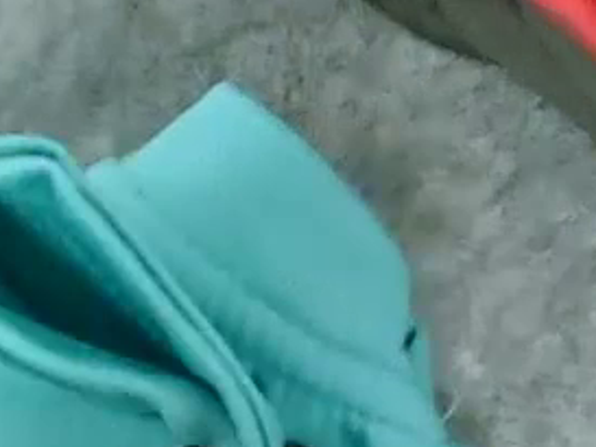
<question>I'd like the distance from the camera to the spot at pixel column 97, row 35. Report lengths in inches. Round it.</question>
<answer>From where the picture was taken, the spot at pixel column 97, row 35 is about 7 in away.</answer>
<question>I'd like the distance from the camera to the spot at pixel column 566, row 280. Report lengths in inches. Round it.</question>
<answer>From where the picture was taken, the spot at pixel column 566, row 280 is about 7 in away.</answer>
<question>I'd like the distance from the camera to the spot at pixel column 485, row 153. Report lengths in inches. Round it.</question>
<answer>From where the picture was taken, the spot at pixel column 485, row 153 is about 7 in away.</answer>
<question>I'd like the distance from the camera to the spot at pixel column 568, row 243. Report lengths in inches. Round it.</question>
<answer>From where the picture was taken, the spot at pixel column 568, row 243 is about 7 in away.</answer>
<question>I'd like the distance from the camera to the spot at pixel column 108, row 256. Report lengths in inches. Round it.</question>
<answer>From where the picture was taken, the spot at pixel column 108, row 256 is about 4 in away.</answer>
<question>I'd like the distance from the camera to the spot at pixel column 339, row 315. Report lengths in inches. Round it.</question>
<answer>From where the picture was taken, the spot at pixel column 339, row 315 is about 5 in away.</answer>
